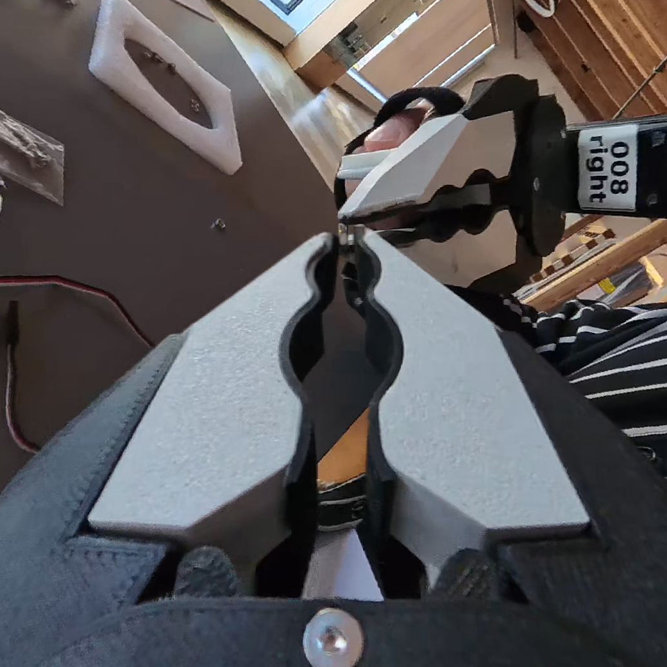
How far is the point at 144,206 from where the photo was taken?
281 mm

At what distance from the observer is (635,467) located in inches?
2.83

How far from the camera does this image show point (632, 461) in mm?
73

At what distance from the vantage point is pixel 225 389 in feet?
0.283

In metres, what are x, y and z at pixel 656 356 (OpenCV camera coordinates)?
(0.187, 0.011, 0.295)

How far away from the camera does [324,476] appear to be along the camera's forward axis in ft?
1.168

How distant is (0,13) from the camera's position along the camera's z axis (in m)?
0.266

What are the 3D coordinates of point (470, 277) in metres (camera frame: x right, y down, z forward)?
(0.053, -0.023, 0.195)

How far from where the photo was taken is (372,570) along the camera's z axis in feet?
0.826

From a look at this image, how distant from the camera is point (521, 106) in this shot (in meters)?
0.205

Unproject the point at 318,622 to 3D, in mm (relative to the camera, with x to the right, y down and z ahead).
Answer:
(-1, 29, 56)

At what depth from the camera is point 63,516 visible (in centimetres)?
7.0
